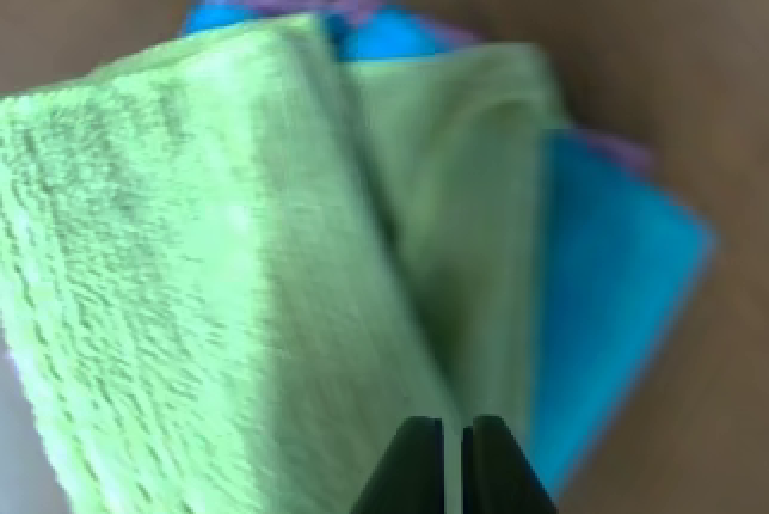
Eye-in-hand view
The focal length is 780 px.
How much reach is still needed along the approach axis to get level with the cloth seen at (268, 273) in centimeters?
Answer:
7.7
left or right of the jaws: the cloth seen at (268, 273)
Answer:
left
